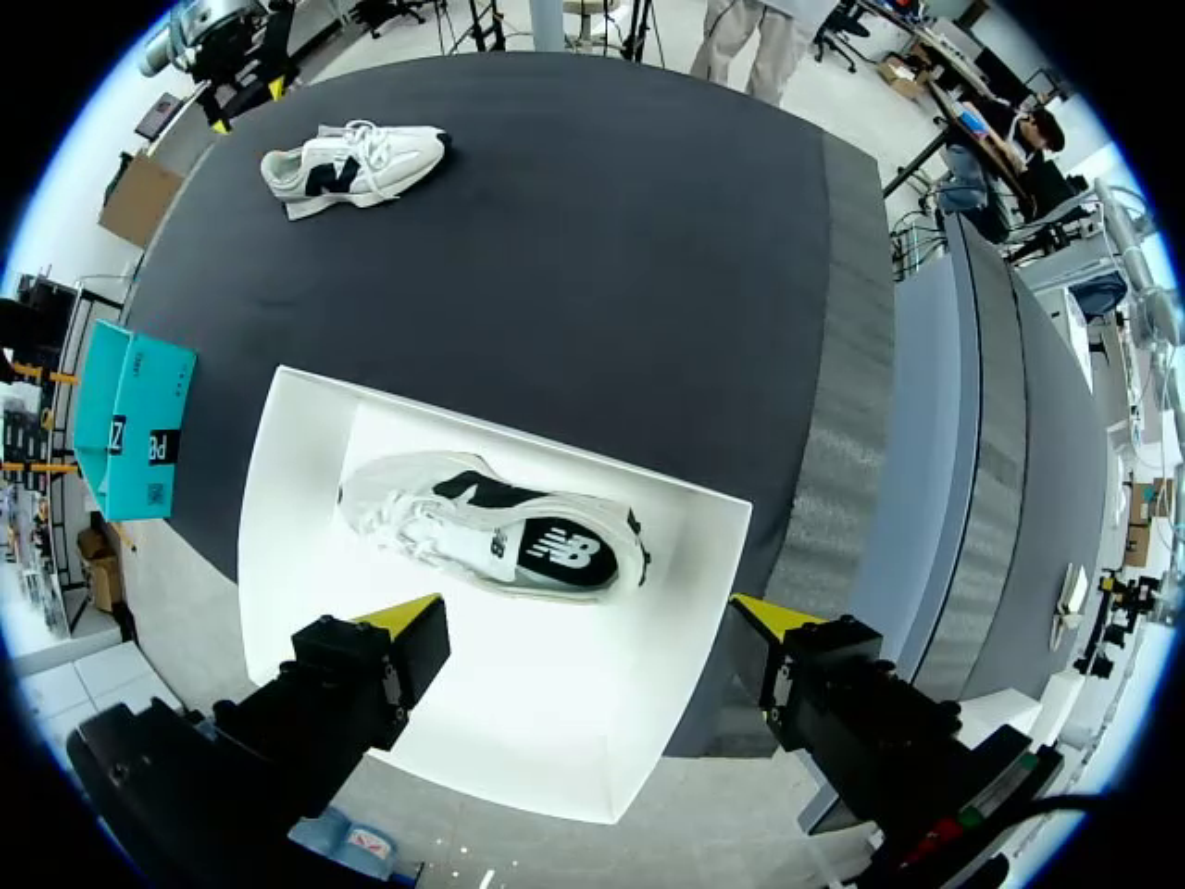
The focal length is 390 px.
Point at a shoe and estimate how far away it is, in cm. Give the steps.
Pixel: (437, 508)
Endpoints: (475, 582), (508, 483)
Span in the image = sqrt((508 - 475)^2 + (582 - 483)^2) = 104 px
Real span: about 8.3 cm
Distance from the camera = focal length * real span / span in the image = 390 * 8.3 / 104 = 31.1 cm
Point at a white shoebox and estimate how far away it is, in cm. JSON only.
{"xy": [548, 713], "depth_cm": 36.2}
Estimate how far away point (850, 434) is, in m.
0.385
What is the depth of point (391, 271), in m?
0.386
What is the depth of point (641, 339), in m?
0.385
